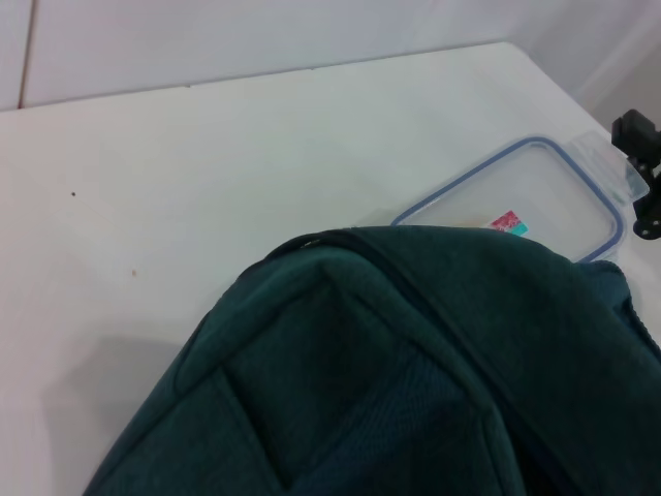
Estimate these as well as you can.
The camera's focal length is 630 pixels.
**Question:** Please determine how far apart the surface at (69, 262) and the surface at (118, 318) are. Round it. Don't use digits.
**Answer:** Four centimetres.

**Question:** Please tell me whether the surface at (102, 316) or the lunch box at (527, 202) is farther from the camera. Not visible? Then just say 'n/a'.
**Answer:** The lunch box at (527, 202).

